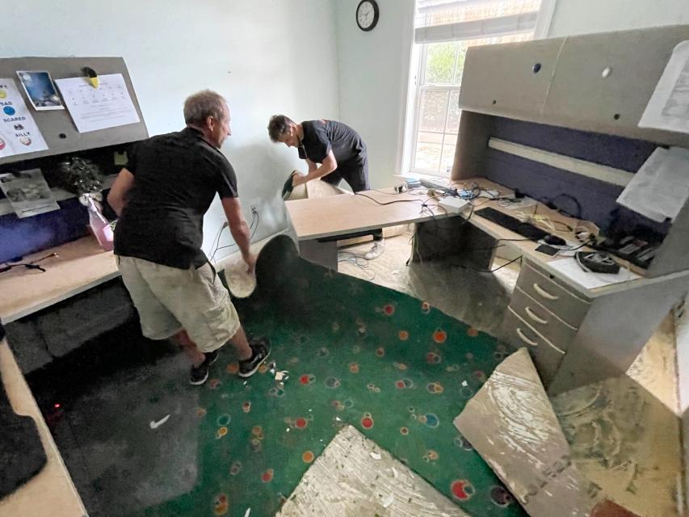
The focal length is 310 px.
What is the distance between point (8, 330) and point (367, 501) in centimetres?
192

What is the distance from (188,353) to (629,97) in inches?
98.3

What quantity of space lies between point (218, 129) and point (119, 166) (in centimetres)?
88

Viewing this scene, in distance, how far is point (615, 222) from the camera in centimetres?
164

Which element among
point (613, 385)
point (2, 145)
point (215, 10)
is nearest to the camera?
point (2, 145)

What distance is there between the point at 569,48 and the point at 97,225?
8.09 feet

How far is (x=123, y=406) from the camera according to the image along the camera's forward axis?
5.30ft

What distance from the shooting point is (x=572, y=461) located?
1.30 meters

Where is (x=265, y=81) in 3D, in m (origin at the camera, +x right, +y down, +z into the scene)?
(-0.67, -1.49, 2.55)

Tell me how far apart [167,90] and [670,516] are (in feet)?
10.9

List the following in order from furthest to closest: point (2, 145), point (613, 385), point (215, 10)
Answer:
point (215, 10), point (613, 385), point (2, 145)

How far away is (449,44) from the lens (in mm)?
2660

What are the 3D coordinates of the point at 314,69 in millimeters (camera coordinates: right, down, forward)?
(-294, -1834, 2957)

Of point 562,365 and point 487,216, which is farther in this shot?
point 487,216

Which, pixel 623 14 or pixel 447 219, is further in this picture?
pixel 447 219

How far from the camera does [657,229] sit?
4.79 feet

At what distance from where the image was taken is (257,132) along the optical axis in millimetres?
2642

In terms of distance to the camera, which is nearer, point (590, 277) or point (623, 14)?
point (590, 277)

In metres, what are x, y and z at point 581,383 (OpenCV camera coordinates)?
(1.22, 0.64, 1.61)

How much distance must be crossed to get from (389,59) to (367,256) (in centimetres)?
184

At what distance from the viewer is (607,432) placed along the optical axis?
4.86 ft

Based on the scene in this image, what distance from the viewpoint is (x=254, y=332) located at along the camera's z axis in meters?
2.02

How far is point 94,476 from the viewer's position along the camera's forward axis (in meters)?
1.33
